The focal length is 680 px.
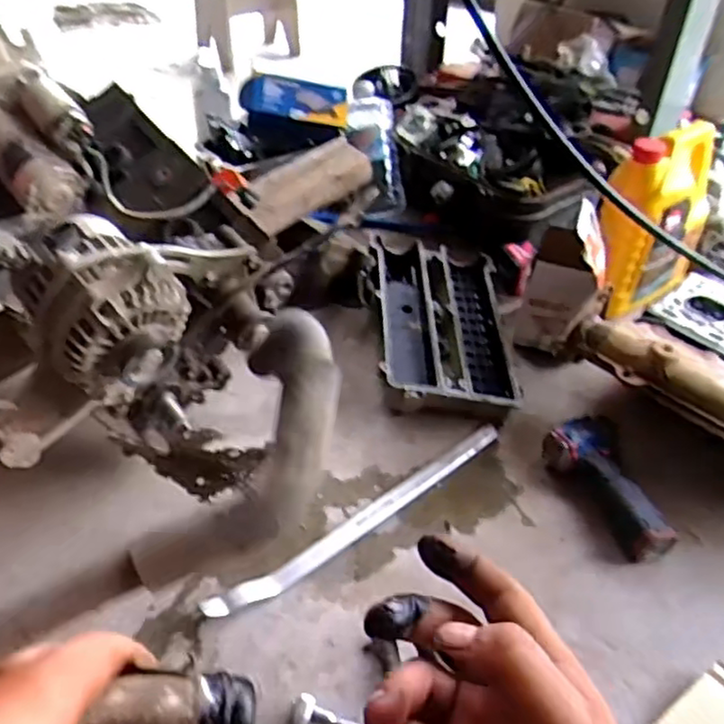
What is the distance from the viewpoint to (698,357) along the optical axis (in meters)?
0.886

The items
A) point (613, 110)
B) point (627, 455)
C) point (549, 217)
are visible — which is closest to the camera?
point (627, 455)

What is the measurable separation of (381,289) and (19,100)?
0.548 m

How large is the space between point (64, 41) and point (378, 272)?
4.974ft

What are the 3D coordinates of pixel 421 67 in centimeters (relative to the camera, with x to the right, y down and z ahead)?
(14.3, -70.2, 163.2)

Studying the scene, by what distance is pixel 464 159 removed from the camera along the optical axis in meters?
1.273

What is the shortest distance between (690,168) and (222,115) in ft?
2.846

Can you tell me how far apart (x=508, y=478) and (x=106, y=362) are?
0.562 m

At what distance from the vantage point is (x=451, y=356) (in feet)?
3.410

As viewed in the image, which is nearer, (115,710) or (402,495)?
(115,710)

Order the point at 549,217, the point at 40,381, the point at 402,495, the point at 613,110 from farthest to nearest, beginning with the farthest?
the point at 613,110 > the point at 549,217 > the point at 402,495 > the point at 40,381

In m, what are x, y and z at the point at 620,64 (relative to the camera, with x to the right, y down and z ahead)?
(0.602, -0.692, 1.588)

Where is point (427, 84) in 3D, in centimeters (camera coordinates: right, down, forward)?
(14.5, -61.9, 152.2)

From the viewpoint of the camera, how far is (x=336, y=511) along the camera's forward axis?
0.860 meters

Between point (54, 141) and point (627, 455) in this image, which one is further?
point (627, 455)

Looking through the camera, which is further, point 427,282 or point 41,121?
point 427,282

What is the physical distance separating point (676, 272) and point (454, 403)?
506 millimetres

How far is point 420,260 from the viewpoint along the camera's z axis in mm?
1159

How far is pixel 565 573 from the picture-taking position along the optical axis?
32.74 inches

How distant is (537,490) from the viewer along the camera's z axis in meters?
0.908

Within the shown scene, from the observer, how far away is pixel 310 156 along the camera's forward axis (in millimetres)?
1205

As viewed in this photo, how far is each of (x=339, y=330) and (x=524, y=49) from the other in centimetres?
77.0

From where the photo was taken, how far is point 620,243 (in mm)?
1073
